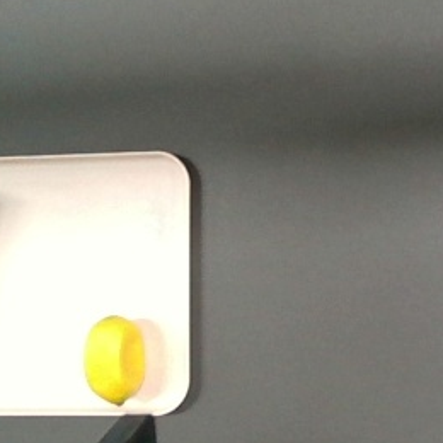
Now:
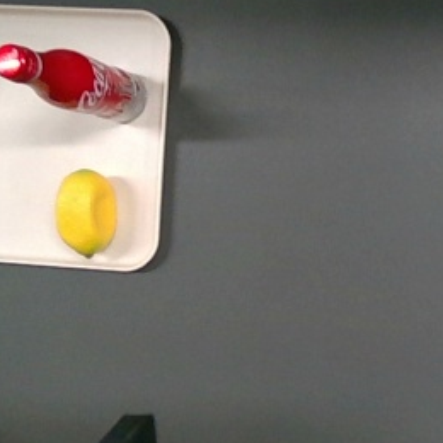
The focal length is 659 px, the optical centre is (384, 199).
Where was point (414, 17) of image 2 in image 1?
[429, 137]
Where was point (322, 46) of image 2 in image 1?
[341, 173]
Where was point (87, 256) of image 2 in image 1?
[118, 403]
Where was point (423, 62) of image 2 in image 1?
[442, 180]
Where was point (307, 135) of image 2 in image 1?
[332, 262]
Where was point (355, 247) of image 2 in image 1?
[389, 373]
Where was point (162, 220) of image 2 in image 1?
[193, 359]
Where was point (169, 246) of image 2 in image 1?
[201, 385]
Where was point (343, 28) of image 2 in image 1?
[359, 153]
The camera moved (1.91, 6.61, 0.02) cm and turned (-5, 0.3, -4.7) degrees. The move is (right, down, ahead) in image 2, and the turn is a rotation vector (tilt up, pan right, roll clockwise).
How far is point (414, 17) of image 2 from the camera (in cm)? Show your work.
Match in image 1: (429, 137)
Lens distortion: small
Without the rotation = (429, 137) rotated by (5, -0.3, 4.7) degrees = (433, 82)
Disparity in y = 82 − 17 = 65 px
Pixels from centre = 82 − 199 = -117 px
Depth = (focal length × move down − pixels from centre × move ahead) ÷ disparity = (659 × 6.61 − (-117) × 0.02) ÷ 65 = (4355.99 − (-2.34)) ÷ 65 = 4358.33 ÷ 65 = 67.1 cm
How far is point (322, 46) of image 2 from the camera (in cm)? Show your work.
Match in image 1: (341, 173)
Lens distortion: small
Without the rotation = (341, 173) rotated by (5, -0.3, 4.7) degrees = (342, 111)
Disparity in y = 111 − 46 = 65 px
Pixels from centre = 111 − 199 = -88 px
Depth = (focal length × move down − pixels from centre × move ahead) ÷ disparity = (659 × 6.61 − (-88) × 0.02) ÷ 65 = (4355.99 − (-1.76)) ÷ 65 = 4357.75 ÷ 65 = 67.0 cm
